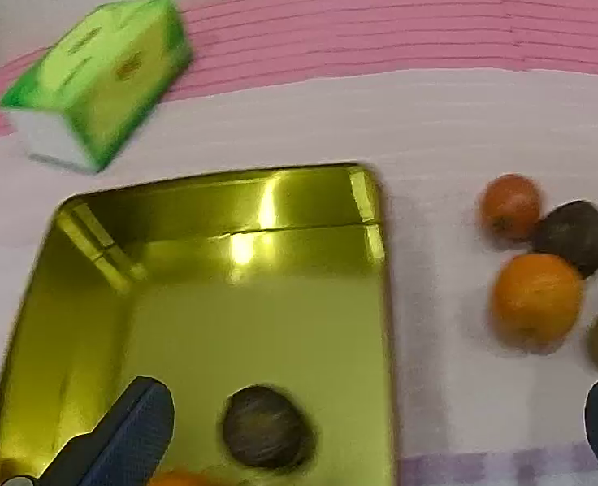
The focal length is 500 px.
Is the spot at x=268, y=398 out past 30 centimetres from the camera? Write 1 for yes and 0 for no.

0

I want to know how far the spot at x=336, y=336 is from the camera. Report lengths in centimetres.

approximately 22.7 centimetres

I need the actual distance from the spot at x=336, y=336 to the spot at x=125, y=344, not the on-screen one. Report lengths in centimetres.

approximately 11.2 centimetres

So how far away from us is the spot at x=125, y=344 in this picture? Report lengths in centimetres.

approximately 24.9 centimetres

